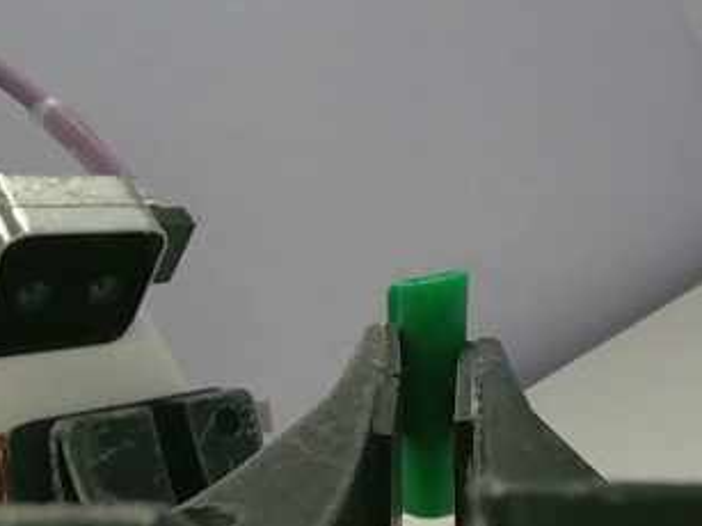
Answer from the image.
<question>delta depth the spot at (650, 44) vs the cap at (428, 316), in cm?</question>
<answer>73.7 cm</answer>
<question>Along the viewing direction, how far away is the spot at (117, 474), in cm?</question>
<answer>22.0 cm</answer>
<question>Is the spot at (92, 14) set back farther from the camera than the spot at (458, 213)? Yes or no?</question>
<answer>no</answer>
